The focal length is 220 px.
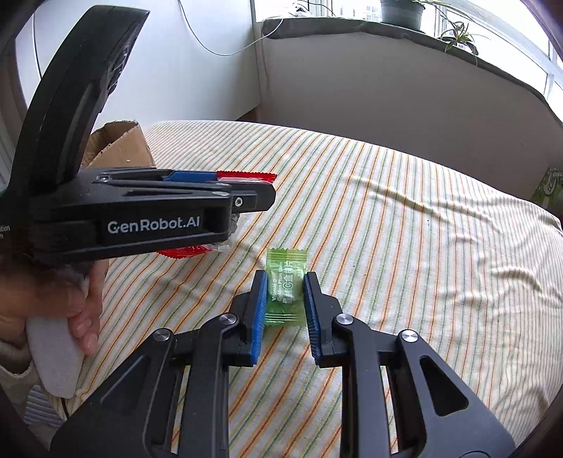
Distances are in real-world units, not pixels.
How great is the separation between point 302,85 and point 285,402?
0.71 metres

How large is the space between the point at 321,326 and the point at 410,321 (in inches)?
2.99

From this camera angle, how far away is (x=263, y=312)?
0.09m

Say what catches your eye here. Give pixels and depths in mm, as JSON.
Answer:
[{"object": "green candy pkt", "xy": [286, 282], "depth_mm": 114}]

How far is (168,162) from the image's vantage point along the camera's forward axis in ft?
0.78

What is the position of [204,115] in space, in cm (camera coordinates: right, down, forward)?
(-20.2, -27.7, 48.9)

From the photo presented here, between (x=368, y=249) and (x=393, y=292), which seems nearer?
(x=393, y=292)

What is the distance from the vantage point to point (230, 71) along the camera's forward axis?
0.49m

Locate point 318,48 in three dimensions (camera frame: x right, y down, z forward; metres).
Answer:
(0.102, -0.488, 0.459)

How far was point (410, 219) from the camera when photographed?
158mm

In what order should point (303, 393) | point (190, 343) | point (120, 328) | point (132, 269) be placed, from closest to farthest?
1. point (190, 343)
2. point (303, 393)
3. point (120, 328)
4. point (132, 269)

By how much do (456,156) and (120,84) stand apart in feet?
2.79

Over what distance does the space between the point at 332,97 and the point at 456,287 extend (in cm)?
61.0

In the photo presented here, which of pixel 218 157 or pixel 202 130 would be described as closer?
pixel 218 157

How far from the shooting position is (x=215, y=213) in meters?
0.08

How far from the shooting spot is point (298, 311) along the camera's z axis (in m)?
0.11

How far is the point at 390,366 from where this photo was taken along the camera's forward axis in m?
0.06

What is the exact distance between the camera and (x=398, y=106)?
47.8 cm
